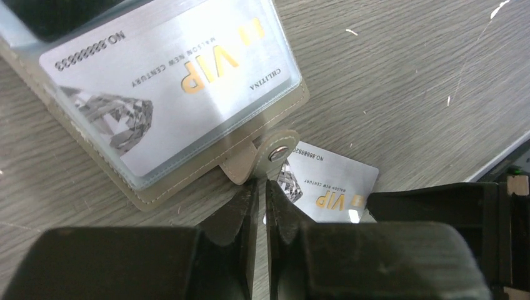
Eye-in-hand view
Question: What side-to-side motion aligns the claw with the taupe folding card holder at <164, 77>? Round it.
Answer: 4 centimeters to the left

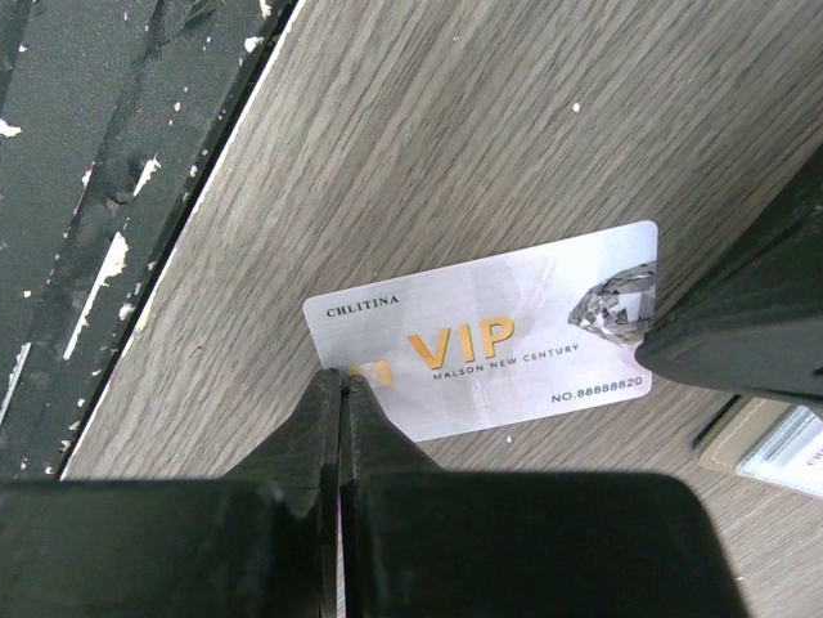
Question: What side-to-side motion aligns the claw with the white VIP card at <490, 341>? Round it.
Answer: 4 centimeters to the right

